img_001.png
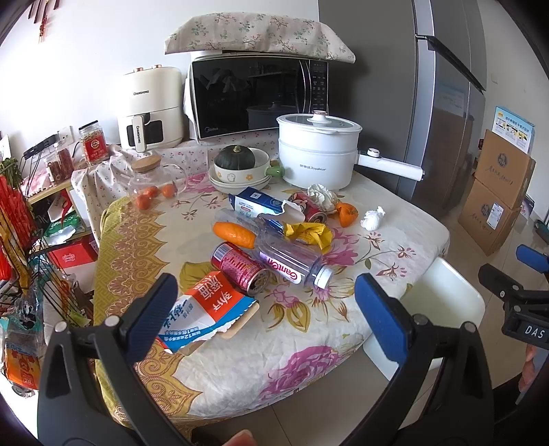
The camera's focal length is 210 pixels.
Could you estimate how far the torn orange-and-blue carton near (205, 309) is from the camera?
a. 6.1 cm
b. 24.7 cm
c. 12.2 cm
b.
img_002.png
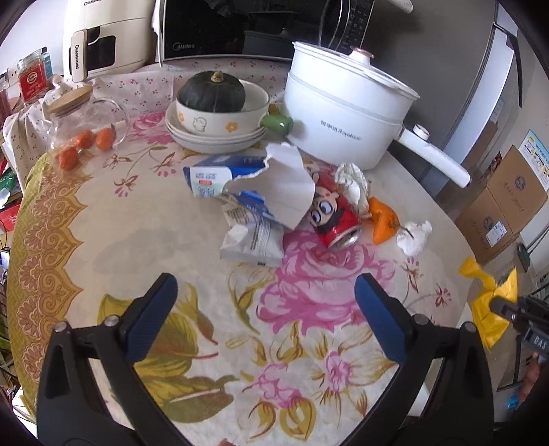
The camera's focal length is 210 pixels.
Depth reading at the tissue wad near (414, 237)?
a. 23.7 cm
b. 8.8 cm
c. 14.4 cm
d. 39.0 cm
a.
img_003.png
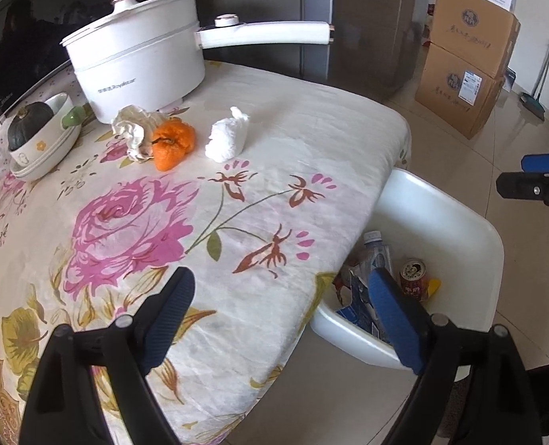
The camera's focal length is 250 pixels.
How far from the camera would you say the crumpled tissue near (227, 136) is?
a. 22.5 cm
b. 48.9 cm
a.
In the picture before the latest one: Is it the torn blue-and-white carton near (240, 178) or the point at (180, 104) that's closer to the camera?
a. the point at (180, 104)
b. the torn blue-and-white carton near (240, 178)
b.
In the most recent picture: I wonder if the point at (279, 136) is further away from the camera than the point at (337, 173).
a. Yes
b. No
a.
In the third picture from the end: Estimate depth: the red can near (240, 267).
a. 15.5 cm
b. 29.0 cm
b.
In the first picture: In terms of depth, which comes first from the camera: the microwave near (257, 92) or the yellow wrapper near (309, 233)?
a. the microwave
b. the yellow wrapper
b.
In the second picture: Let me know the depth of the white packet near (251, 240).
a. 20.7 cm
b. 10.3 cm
a.
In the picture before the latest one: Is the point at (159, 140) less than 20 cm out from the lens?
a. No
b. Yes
a.
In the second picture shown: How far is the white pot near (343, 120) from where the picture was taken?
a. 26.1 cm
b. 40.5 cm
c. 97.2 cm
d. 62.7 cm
a.
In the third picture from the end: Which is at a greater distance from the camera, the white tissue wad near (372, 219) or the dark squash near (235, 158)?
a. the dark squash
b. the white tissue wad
a.
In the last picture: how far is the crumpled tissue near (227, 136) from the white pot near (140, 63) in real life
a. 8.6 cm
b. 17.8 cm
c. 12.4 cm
b.
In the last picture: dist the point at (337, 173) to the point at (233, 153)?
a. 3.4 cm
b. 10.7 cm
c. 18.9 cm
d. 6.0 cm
b.
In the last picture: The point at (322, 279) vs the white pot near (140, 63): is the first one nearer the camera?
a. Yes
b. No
a.
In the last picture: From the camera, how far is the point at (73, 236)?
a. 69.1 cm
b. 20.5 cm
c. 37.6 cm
b.
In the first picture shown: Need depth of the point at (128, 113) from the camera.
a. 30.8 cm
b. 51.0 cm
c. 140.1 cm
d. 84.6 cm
b.
